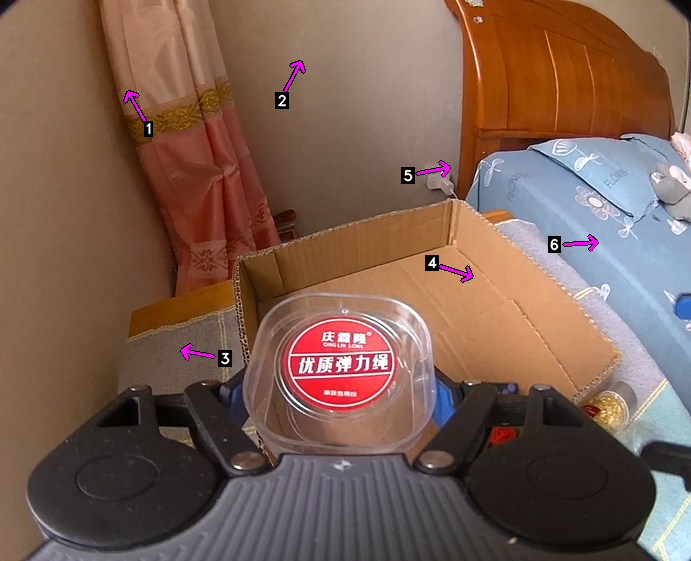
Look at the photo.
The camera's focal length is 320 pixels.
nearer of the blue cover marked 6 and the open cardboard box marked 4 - the open cardboard box
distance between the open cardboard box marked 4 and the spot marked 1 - 25 inches
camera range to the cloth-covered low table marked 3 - 12 inches
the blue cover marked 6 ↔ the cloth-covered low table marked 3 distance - 31 inches
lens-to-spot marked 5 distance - 43 inches
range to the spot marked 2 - 29 inches
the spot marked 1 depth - 16 inches
